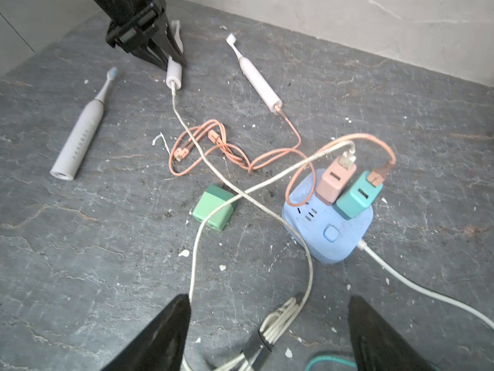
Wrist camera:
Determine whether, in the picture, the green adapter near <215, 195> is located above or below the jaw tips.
Above

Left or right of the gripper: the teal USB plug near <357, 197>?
right

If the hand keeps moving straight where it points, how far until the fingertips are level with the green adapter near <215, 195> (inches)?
6.8

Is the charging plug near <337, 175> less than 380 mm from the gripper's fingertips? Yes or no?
Yes

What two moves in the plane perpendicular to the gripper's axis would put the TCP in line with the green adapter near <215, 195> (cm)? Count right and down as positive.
-7.5, 4.2

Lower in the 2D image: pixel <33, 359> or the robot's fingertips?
Pixel <33, 359>

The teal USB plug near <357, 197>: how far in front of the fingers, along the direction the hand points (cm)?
12.6

